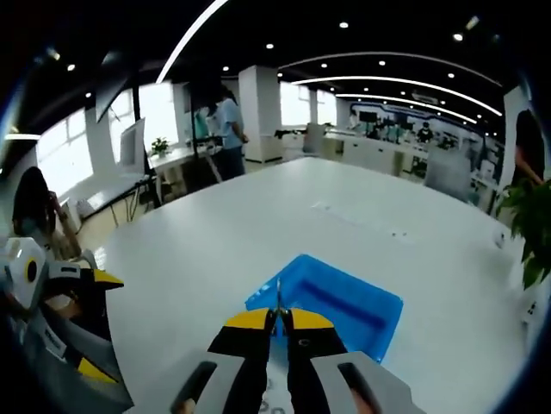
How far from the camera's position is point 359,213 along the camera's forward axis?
1.557 feet

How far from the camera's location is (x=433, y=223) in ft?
1.317

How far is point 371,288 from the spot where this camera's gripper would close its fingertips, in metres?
0.148

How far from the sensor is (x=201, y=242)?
396mm

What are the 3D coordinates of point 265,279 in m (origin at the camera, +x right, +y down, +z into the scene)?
(-0.021, 0.101, 0.300)

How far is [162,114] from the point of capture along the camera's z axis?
290.2 centimetres

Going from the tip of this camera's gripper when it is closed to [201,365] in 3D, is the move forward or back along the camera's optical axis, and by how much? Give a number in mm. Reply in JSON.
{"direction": "back", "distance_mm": 81}

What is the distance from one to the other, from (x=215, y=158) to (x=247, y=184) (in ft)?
5.361

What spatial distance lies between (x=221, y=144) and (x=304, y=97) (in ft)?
12.732

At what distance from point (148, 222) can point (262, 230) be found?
402 mm

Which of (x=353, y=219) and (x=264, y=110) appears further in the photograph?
(x=264, y=110)

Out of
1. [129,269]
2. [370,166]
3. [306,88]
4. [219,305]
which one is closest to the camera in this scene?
[219,305]

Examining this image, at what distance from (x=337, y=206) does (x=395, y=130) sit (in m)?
4.677

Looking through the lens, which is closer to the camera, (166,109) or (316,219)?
(316,219)

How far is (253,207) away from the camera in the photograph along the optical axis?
0.534 metres

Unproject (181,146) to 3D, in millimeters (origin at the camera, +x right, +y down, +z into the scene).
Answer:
(-2234, -1699, 3550)

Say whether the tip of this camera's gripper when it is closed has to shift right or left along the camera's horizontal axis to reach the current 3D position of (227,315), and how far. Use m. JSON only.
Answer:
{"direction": "left", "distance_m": 0.078}

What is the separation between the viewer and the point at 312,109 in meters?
4.779

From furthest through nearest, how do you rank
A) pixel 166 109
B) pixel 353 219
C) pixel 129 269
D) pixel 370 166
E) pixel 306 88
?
pixel 306 88
pixel 166 109
pixel 370 166
pixel 353 219
pixel 129 269

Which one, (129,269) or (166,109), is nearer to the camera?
(129,269)

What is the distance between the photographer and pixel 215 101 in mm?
1453

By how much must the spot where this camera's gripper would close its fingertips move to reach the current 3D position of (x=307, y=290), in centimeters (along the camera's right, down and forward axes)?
(4.3, 4.8, 14.3)

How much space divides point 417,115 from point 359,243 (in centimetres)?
486.5

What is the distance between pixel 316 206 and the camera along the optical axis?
52.2 centimetres

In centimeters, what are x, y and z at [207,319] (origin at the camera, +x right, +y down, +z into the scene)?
(-10.5, 14.8, 22.8)

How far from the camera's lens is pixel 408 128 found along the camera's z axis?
126.87 inches

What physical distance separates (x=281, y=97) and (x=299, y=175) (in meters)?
4.338
